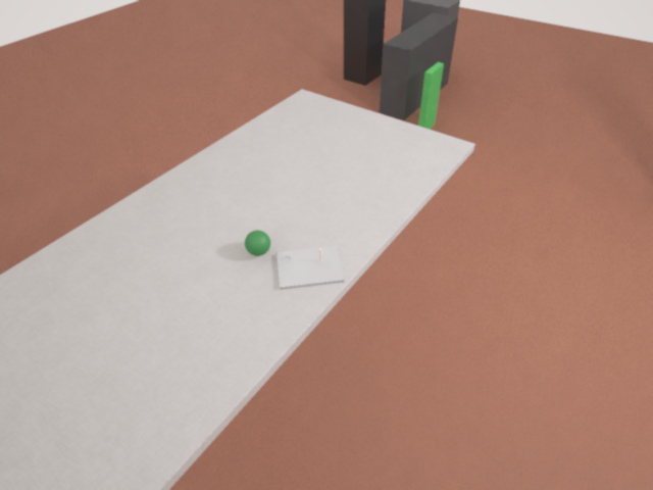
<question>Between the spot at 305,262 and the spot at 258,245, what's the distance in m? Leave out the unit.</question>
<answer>0.124</answer>
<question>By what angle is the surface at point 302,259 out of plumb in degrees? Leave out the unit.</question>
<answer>90</answer>
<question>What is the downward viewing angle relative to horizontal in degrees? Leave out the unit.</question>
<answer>44</answer>
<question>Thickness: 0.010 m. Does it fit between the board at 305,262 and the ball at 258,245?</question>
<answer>yep</answer>
